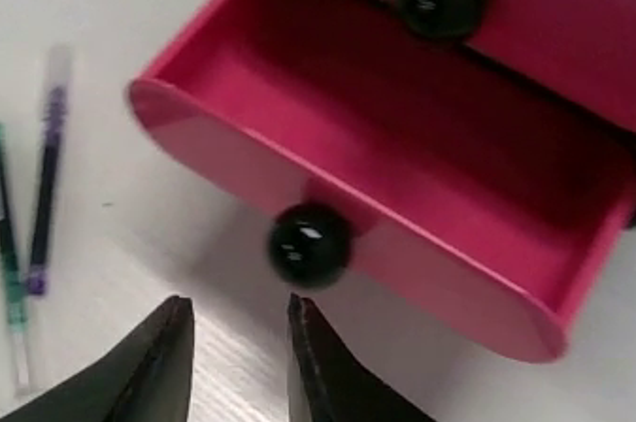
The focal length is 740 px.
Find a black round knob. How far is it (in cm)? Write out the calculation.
Pixel: (310, 245)
Endpoints: (310, 204), (310, 289)
Size in the image = 289 - 204 = 85 px
True size ≈ 2.9 cm
Distance from the camera = focal length · true size / size in the image = 740 · 2.9 / 85 = 25.2 cm
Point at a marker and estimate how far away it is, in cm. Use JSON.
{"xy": [57, 57], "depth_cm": 40.2}
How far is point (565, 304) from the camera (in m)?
0.236
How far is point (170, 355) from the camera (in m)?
0.128
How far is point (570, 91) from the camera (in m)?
0.238
